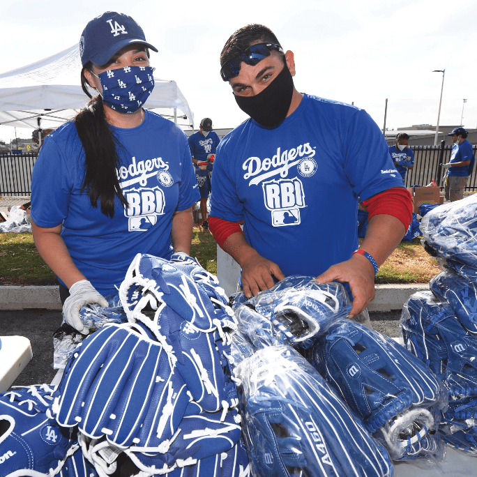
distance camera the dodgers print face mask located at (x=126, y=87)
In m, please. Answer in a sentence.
Its depth is about 1.42 m.
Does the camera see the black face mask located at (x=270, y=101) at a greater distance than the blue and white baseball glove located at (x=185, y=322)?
yes
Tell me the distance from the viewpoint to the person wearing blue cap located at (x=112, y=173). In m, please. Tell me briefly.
1.37 m from the camera.
